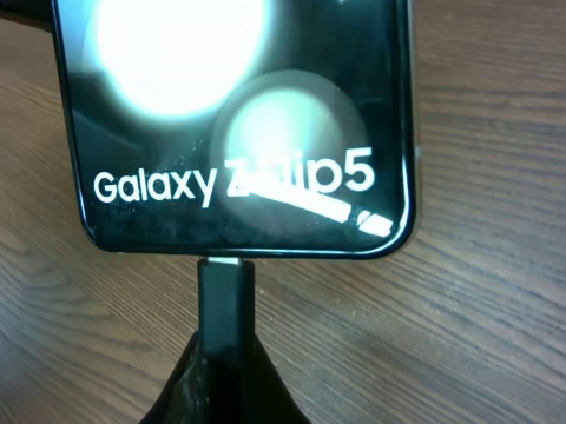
Please find the distance between the phone @ x=239, y=101 and the gripper's fingertips. Report lengths in mm.
Answer:
~61 millimeters
